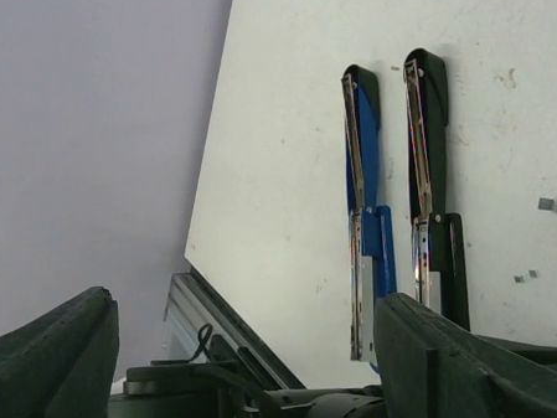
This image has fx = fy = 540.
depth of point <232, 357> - 715 millimeters
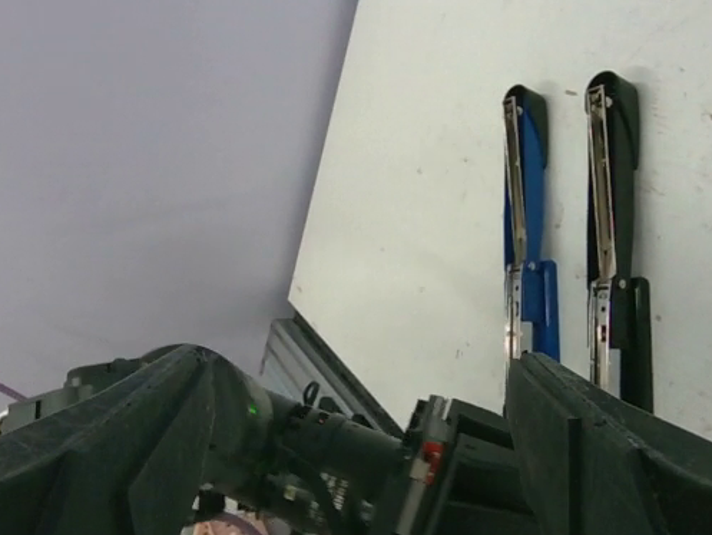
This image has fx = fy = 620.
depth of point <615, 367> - 389 millimeters
